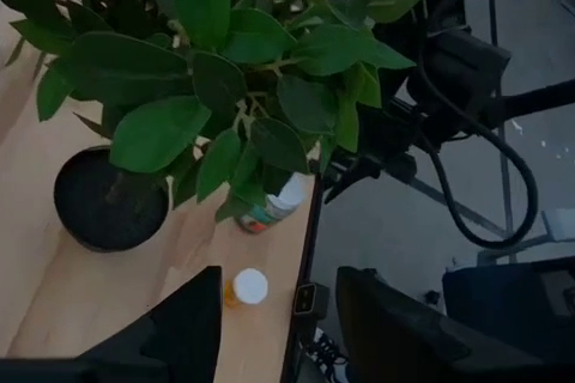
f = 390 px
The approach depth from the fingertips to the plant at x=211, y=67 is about 54 mm.
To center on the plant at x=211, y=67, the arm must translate left.
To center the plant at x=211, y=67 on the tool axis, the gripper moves 23 mm left and 59 mm up.
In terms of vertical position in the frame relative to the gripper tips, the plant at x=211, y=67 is further up.
